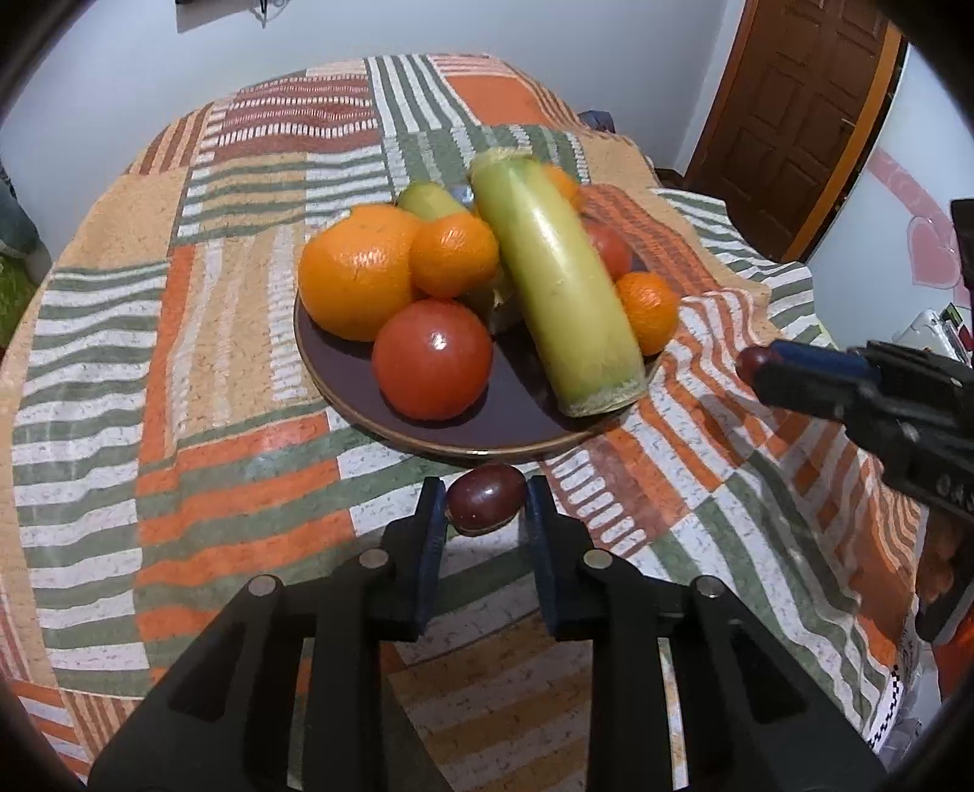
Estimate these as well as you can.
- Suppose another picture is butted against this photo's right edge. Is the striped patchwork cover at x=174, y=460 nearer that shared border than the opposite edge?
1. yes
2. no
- 2
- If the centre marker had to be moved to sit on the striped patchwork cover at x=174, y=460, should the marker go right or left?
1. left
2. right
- 1
